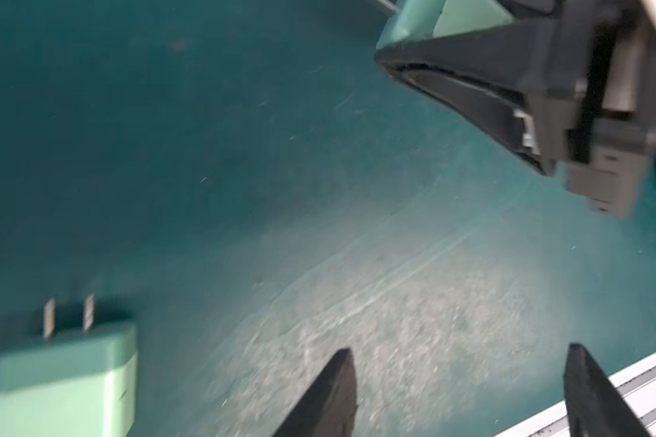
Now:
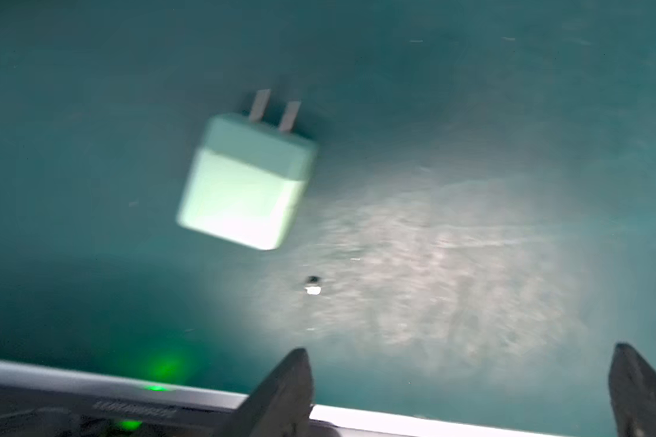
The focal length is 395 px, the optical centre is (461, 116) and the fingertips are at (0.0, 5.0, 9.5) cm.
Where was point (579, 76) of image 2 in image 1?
[367, 138]
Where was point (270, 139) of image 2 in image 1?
[72, 346]
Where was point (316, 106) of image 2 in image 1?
[120, 287]
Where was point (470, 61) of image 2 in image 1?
[263, 172]
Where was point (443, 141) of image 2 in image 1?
[267, 251]
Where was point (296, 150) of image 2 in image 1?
[109, 339]
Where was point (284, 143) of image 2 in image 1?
[91, 340]
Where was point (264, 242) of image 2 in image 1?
out of view
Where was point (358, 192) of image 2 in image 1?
[200, 340]
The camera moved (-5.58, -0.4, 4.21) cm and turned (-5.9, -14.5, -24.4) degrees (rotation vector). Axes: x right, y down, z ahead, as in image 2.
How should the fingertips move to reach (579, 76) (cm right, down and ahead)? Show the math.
In image 1: (367, 138)
Lens distortion: small
Corrected for the turn = (367, 138) rotated by (5.9, 14.5, 24.4) degrees = (474, 79)
Shift in x = 474 − 579 = -105 px
Pixels from centre = 474 − 461 = 13 px
Depth = (focal length × move right − pixels from centre × move ahead) / shift = (395 × (-5.58) − 13 × 4.21) / (-105) = (-2204.1 − 54.73) / (-105) = -2258.83 / (-105) = 21.5 cm
Right of the camera ≈ 6.4 cm
Down from the camera ≈ -2.0 cm
From the fingertips = (right, down, depth) − fingertips = (6.4, -2.0, 21.5) − (0.0, 5.0, 9.5) = (6.4, -7.0, 12.0) cm
Is that point where the fingertips would close? no
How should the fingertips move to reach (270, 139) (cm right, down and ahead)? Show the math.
In image 1: (72, 346)
Lens distortion: small
Corrected for the turn = (72, 346) rotated by (5.9, 14.5, 24.4) degrees = (202, 137)
Shift in x = 202 − 270 = -68 px
Pixels from centre = 202 − 461 = -259 px
Depth = (focal length × move right − pixels from centre × move ahead) / shift = (395 × (-5.58) − (-259) × 4.21) / (-68) = (-2204.1 − (-1090.39)) / (-68) = -1113.71 / (-68) = 16.4 cm
Right of the camera = (x − centre x) × depth / focal length = (270 − 461) × 16.4 / 395 = -7.9 cm
Down from the camera = (y − centre y) × depth / focal length = (139 − 116) × 16.4 / 395 = 1.0 cm
From the fingertips = (right, down, depth) − fingertips = (-7.9, 1.0, 16.4) − (0.0, 5.0, 9.5) = (-7.9, -4.0, 6.9) cm
Is that point where the fingertips would close? no
